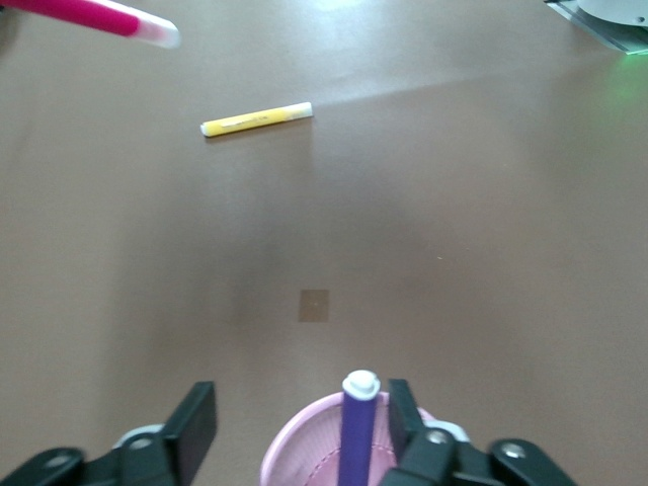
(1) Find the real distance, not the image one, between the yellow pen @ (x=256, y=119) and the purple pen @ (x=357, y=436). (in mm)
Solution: 397
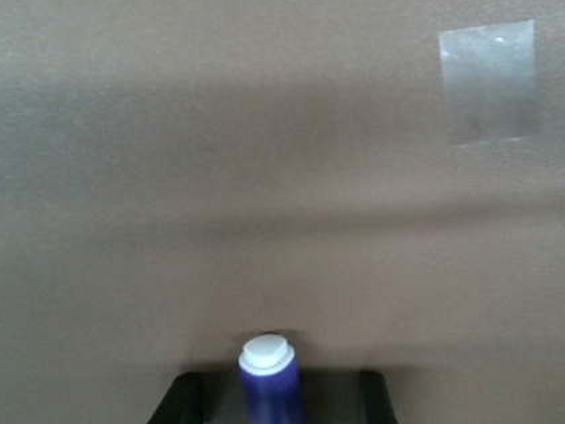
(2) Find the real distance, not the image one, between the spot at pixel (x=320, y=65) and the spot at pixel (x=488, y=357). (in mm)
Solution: 96
